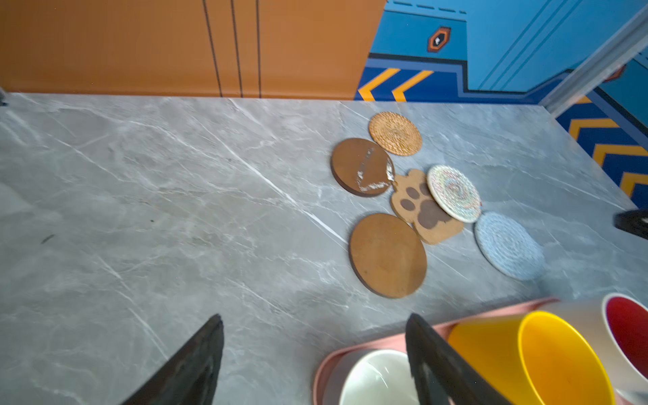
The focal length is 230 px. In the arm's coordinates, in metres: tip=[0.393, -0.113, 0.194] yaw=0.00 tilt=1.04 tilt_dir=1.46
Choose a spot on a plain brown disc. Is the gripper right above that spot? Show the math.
Plain brown disc: pixel (361, 162)
Going straight down, the gripper lands at: (281, 343)
Gap right in the picture ~ 0.113 m
Gap up in the picture ~ 0.242 m
Picture right, in the arm's axes = (cos(yaw), sin(yaw)) = (cos(0.00), sin(0.00)) = (1.000, 0.000)
Picture up, in the arm's axes = (-sin(yaw), cos(yaw)) = (0.000, 1.000)
Move = gap right * picture right + gap up * picture up = 0.113 * (1.000, 0.000) + 0.242 * (0.000, 1.000) = (0.113, 0.242) m
New position = tip + move = (0.393, -0.113) + (0.113, 0.242) = (0.506, 0.129) m
Length of the move = sqrt(0.113**2 + 0.242**2) = 0.267 m
Lined up (within 0.02 m)? 0.267 >= 0.02, so no
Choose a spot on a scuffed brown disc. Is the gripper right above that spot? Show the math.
Scuffed brown disc: pixel (385, 246)
Going straight down, the gripper lands at: (281, 343)
Gap right in the picture ~ 0.134 m
Gap up in the picture ~ 0.106 m
Picture right, in the arm's axes = (cos(yaw), sin(yaw)) = (cos(0.00), sin(0.00)) = (1.000, 0.000)
Picture up, in the arm's axes = (-sin(yaw), cos(yaw)) = (0.000, 1.000)
Move = gap right * picture right + gap up * picture up = 0.134 * (1.000, 0.000) + 0.106 * (0.000, 1.000) = (0.134, 0.106) m
New position = tip + move = (0.393, -0.113) + (0.134, 0.106) = (0.527, -0.007) m
Length of the move = sqrt(0.134**2 + 0.106**2) = 0.171 m
Lined up (within 0.02 m)? 0.171 >= 0.02, so no
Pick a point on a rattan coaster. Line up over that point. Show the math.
Rattan coaster: pixel (509, 248)
Going straight down, the gripper lands at: (281, 343)
Gap right in the picture ~ 0.351 m
Gap up in the picture ~ 0.120 m
Picture right, in the arm's axes = (cos(yaw), sin(yaw)) = (cos(0.00), sin(0.00)) = (1.000, 0.000)
Picture up, in the arm's axes = (-sin(yaw), cos(yaw)) = (0.000, 1.000)
Move = gap right * picture right + gap up * picture up = 0.351 * (1.000, 0.000) + 0.120 * (0.000, 1.000) = (0.351, 0.120) m
New position = tip + move = (0.393, -0.113) + (0.351, 0.120) = (0.744, 0.007) m
Length of the move = sqrt(0.351**2 + 0.120**2) = 0.371 m
Lined up before the move (within 0.02 m)? 0.371 >= 0.02, so no
